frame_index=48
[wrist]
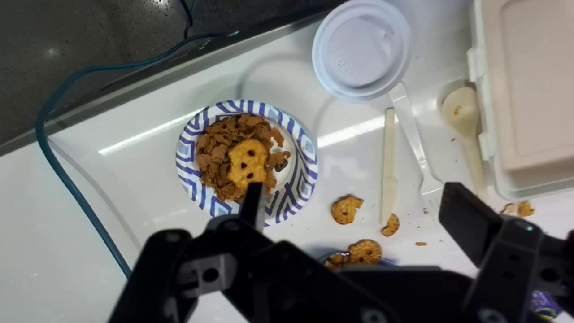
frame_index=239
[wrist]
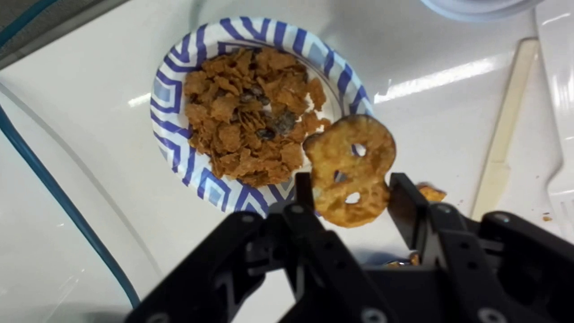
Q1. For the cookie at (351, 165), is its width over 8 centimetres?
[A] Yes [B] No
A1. [B]

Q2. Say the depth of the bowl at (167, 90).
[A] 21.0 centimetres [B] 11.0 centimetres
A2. [A]

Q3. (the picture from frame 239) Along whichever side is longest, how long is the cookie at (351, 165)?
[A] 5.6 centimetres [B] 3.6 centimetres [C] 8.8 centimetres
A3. [A]

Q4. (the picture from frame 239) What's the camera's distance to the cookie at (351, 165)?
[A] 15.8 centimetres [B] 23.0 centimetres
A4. [A]

